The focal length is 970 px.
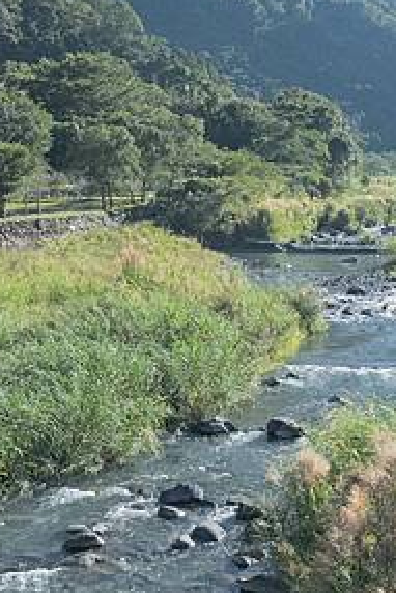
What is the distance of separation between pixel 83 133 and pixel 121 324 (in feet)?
111

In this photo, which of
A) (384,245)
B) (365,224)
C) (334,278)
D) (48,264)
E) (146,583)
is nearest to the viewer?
(146,583)

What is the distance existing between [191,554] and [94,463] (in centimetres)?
376

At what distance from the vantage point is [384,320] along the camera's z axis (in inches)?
1193

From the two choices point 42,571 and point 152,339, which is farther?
point 152,339

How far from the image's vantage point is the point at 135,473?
52.4ft

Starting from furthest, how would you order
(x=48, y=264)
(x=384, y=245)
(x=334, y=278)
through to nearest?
(x=384, y=245) → (x=334, y=278) → (x=48, y=264)

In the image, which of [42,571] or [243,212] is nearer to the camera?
[42,571]

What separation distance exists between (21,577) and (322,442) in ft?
13.1

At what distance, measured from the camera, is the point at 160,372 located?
19.0 m

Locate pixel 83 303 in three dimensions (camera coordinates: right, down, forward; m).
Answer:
(-2.53, 0.14, 22.10)

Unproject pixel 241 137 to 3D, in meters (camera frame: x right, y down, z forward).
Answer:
(3.54, -13.01, 78.91)

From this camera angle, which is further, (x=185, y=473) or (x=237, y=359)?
(x=237, y=359)

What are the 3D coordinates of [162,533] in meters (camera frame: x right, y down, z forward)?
(-0.45, 3.16, 13.48)

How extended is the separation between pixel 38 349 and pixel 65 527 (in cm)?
487

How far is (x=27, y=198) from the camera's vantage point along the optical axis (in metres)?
51.9

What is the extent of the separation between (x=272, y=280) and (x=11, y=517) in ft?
84.2

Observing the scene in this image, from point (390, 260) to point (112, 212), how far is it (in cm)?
1502

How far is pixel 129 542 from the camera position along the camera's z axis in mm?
13247

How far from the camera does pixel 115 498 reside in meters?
14.8

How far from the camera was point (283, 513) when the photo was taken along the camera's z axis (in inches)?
464

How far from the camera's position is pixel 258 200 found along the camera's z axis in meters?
57.1

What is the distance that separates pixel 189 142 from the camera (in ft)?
215
